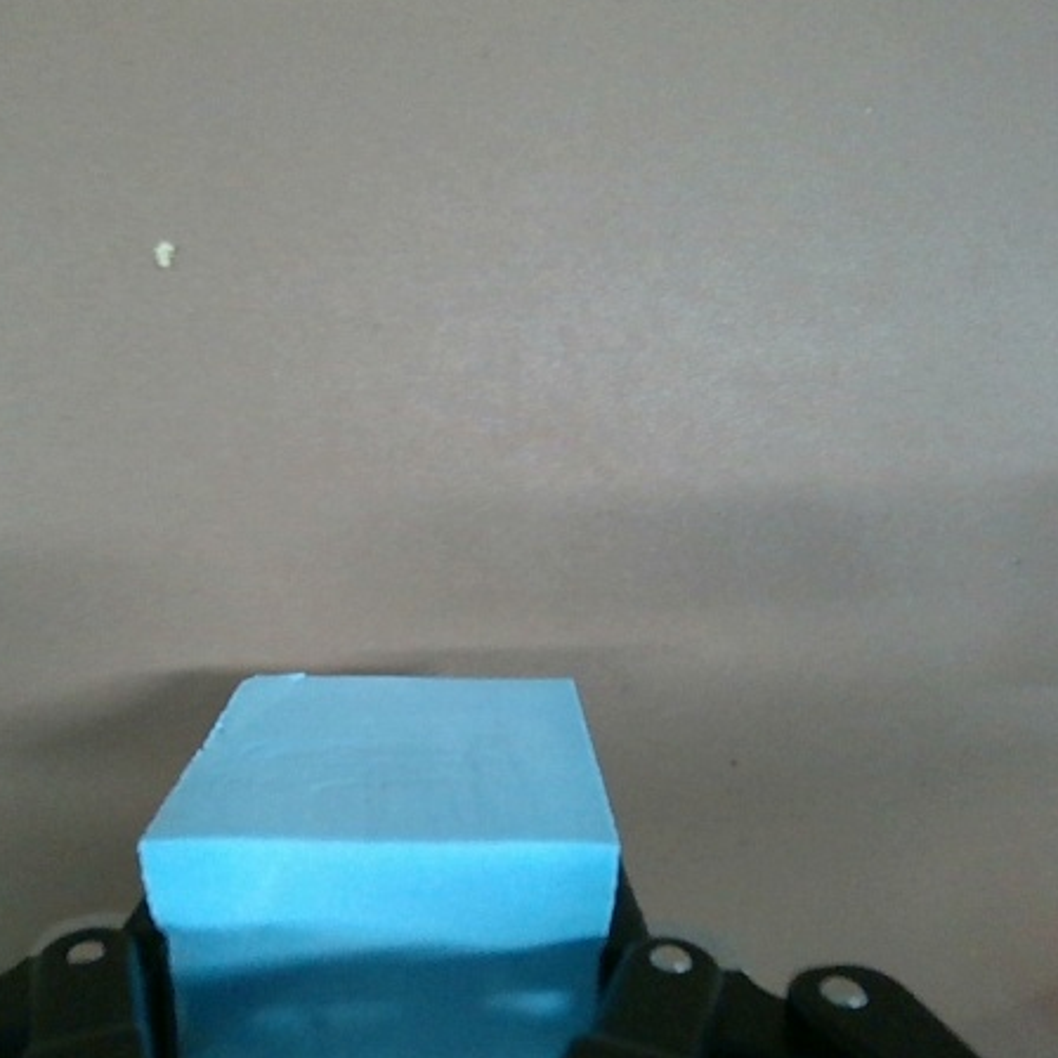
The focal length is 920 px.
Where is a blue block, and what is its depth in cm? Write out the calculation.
Location: (383, 856)
Edge pixels: (149, 896), (612, 896)
Span in pixels = 612 - 149 = 463 px
Real span ≈ 5.9 cm
Depth = focal length · real span / span in pixels = 920 · 5.9 / 463 = 11.7 cm
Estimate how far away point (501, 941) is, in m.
0.117
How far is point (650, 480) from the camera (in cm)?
22.5
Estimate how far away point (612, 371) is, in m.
0.220
